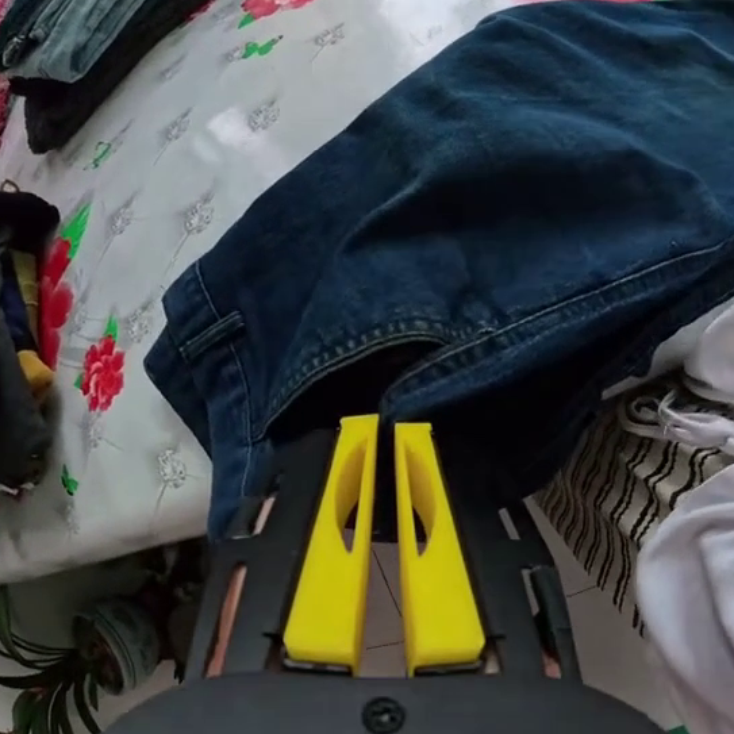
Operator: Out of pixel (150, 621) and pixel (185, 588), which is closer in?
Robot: Pixel (150, 621).
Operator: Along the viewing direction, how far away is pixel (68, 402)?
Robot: 41.6 centimeters.
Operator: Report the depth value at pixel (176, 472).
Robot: 34.5 centimeters.
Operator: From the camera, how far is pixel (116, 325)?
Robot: 39.9 centimeters.
